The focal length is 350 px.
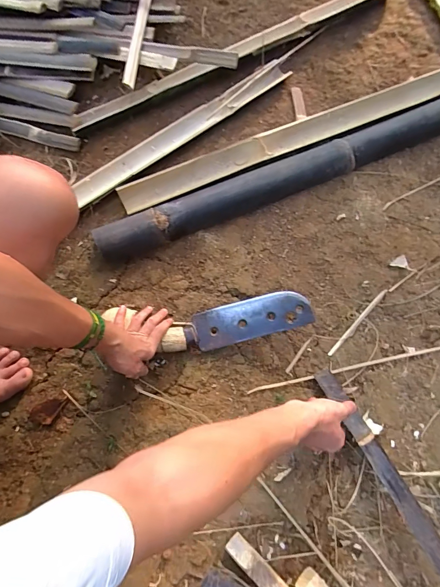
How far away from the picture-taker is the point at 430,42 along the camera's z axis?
2.873 ft

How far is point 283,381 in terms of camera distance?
0.633 meters

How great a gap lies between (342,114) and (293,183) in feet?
0.695

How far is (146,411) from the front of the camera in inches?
24.01

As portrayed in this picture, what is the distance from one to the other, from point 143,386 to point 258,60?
0.766m

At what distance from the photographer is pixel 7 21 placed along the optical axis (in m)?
0.796

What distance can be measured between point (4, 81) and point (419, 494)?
45.29 inches

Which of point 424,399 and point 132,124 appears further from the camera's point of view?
point 132,124

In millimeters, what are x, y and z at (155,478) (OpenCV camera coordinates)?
(-54, 155, 291)

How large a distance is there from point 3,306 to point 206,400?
38.2cm

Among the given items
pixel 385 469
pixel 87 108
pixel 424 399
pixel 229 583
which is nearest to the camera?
pixel 229 583

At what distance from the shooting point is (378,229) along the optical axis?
724 mm

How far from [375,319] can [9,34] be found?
1002 millimetres

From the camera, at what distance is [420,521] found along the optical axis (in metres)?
0.529

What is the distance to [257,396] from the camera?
0.619 metres

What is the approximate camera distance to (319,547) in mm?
552

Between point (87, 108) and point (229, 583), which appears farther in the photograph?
point (87, 108)

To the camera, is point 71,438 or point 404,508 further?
point 71,438

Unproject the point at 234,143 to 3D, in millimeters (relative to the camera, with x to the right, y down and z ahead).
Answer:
(30, -321, 759)

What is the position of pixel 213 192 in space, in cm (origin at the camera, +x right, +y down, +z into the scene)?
(-1.3, -20.0, 70.2)

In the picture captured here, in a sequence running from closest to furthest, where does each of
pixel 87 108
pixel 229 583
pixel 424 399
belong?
1. pixel 229 583
2. pixel 424 399
3. pixel 87 108

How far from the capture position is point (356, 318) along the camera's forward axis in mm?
666

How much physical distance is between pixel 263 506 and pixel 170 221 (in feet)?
1.708
